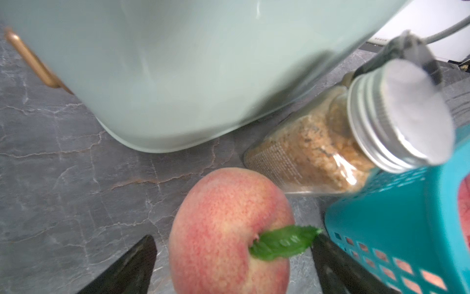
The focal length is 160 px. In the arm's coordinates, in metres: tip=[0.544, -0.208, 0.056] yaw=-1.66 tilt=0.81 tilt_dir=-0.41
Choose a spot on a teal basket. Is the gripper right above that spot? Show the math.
Teal basket: pixel (395, 227)
Going straight down, the gripper lands at: (233, 241)
Gap right in the picture ≈ 0.093 m
Gap up in the picture ≈ 0.006 m
Picture right, in the arm's axes = (cos(yaw), sin(yaw)) = (cos(-1.66), sin(-1.66)) = (-0.089, -0.996)
Picture up, in the arm's axes = (-sin(yaw), cos(yaw)) = (0.996, -0.089)
Move = gap right · picture right + gap up · picture up = 0.093 · (-0.089, -0.996) + 0.006 · (0.996, -0.089) = (-0.002, -0.093) m
New position = tip + move = (0.544, -0.208) + (-0.002, -0.093) = (0.542, -0.301) m
Length of the move = √((-0.002)² + (-0.093)²) = 0.093 m
Lined up (within 0.02 m)? 0.093 ≥ 0.02, so no
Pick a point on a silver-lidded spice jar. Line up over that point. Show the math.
Silver-lidded spice jar: pixel (382, 125)
Going straight down, the gripper lands at: (233, 241)
Gap right in the picture ≈ 0.034 m
Gap up in the picture ≈ 0.045 m
Picture right, in the arm's axes = (cos(yaw), sin(yaw)) = (cos(-1.66), sin(-1.66)) = (-0.089, -0.996)
Picture up, in the arm's axes = (-sin(yaw), cos(yaw)) = (0.996, -0.089)
Move = gap right · picture right + gap up · picture up = 0.034 · (-0.089, -0.996) + 0.045 · (0.996, -0.089) = (0.042, -0.038) m
New position = tip + move = (0.544, -0.208) + (0.042, -0.038) = (0.586, -0.246) m
Length of the move = √(0.042² + (-0.038)²) = 0.057 m
Lined up already (within 0.02 m)? 0.057 ≥ 0.02, so no
